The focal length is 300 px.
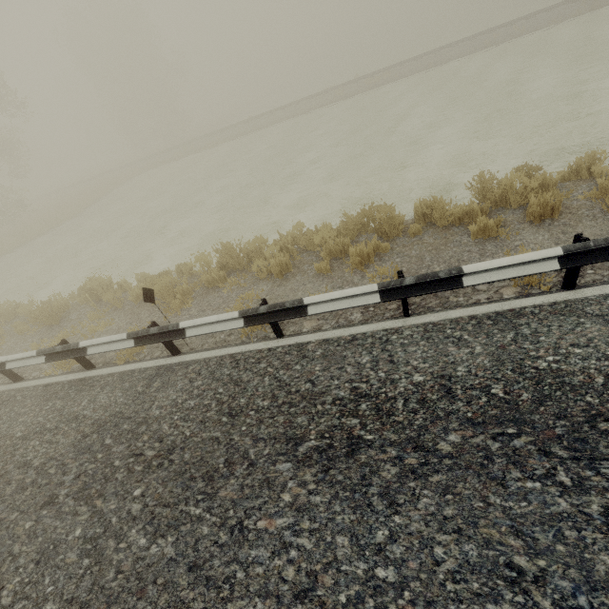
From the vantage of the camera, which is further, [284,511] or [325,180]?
[325,180]

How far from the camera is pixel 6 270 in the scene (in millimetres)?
17391

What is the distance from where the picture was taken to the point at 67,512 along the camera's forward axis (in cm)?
351

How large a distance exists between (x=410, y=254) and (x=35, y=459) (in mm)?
6805

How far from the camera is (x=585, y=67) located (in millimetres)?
13836

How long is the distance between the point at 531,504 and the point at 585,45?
86.3ft

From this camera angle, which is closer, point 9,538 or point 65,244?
point 9,538

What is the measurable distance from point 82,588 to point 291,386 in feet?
8.92

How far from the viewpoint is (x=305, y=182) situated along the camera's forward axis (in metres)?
13.3

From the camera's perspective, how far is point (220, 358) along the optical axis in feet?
16.1

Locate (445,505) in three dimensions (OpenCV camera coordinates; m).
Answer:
(1.15, 1.64, 2.48)

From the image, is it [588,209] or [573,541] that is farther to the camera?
[588,209]

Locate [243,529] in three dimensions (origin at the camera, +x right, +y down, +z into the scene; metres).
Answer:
(-0.57, 2.07, 2.80)

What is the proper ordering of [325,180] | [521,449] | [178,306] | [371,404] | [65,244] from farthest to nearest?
[65,244] → [325,180] → [178,306] → [371,404] → [521,449]

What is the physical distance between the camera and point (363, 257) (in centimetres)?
595

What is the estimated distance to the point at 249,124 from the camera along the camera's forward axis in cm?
3081

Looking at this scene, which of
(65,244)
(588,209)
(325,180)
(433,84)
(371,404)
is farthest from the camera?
(433,84)

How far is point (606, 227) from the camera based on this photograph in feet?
15.4

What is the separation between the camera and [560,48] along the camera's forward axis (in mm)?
18844

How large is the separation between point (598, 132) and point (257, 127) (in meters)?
28.1

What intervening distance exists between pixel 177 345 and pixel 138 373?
2.63 feet

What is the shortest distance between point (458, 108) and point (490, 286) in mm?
15135

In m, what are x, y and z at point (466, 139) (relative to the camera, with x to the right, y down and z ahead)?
(5.99, -6.09, 11.23)
